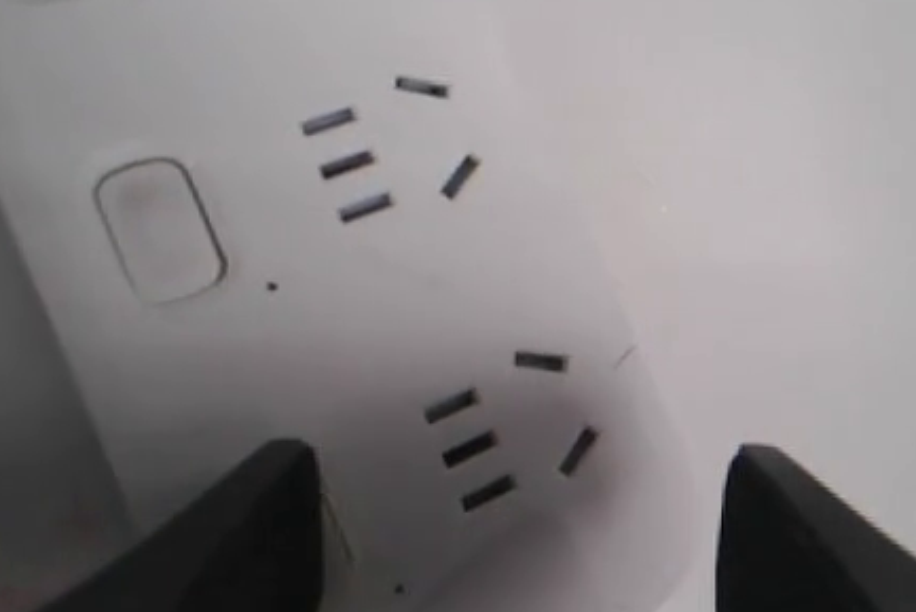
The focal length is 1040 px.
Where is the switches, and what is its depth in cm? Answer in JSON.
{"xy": [161, 229], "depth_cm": 13.2}
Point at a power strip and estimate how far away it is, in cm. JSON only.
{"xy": [470, 348], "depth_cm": 14.3}
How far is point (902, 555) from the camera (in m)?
0.09
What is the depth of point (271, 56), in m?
0.14
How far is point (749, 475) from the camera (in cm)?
10.7
